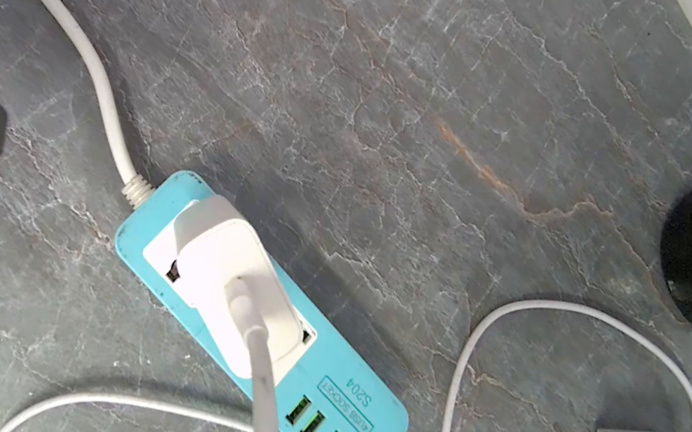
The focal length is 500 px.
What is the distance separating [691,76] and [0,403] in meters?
0.436

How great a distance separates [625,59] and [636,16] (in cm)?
2.9

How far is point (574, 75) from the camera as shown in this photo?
332 millimetres

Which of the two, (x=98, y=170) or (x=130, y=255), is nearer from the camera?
(x=130, y=255)

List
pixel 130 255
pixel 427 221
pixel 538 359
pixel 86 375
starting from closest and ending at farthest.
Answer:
pixel 130 255, pixel 86 375, pixel 427 221, pixel 538 359

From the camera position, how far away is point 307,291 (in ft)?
0.859

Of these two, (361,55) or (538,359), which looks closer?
(361,55)

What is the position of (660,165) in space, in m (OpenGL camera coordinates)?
(0.188, 0.030, -0.352)

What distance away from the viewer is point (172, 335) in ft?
0.772

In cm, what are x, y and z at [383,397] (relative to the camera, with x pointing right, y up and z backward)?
(1.5, -7.7, -24.2)

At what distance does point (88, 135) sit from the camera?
8.81 inches

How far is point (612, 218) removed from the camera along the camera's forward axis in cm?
33.7

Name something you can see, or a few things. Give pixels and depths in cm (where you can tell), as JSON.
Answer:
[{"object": "blue power strip", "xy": [360, 419], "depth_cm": 23.8}, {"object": "white laptop charger", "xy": [235, 296]}]

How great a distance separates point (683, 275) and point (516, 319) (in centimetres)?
10.5

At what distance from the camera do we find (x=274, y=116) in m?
0.260

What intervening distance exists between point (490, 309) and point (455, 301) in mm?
22

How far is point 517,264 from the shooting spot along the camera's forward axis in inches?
12.22

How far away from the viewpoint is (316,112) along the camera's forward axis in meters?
0.268
